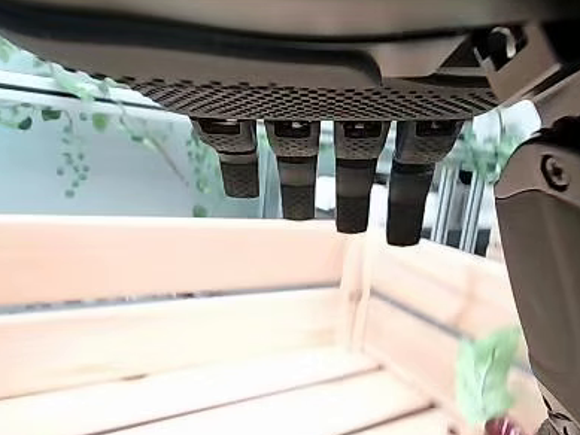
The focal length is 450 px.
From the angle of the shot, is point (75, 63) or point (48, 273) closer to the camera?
point (75, 63)

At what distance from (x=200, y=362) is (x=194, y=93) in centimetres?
32.0

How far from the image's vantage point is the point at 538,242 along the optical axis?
7.5cm

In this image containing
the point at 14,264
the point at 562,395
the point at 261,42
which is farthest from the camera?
the point at 14,264

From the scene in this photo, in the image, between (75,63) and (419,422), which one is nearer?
(75,63)

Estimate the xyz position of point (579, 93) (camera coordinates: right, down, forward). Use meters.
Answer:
(0.039, -0.017, 0.062)

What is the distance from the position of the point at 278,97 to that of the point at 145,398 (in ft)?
0.94

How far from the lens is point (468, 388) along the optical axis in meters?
0.31

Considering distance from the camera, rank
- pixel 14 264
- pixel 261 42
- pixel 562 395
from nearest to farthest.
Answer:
1. pixel 261 42
2. pixel 562 395
3. pixel 14 264

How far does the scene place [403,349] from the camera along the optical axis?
0.38 m

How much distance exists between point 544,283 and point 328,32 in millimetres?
56

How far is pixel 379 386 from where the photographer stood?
354 mm

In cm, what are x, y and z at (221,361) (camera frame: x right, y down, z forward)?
(-5.5, 11.7, 36.6)

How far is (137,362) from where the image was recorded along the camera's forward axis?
336 millimetres

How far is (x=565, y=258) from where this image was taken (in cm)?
7.0

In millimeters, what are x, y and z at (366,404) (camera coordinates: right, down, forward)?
(57, 139, 327)

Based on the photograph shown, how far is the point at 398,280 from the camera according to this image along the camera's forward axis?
39.2 cm

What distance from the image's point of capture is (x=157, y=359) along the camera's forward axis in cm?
34.3

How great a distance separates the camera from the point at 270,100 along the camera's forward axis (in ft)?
0.26

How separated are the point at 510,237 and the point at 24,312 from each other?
30.9cm

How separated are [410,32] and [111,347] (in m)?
0.33

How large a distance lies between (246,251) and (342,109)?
0.30m
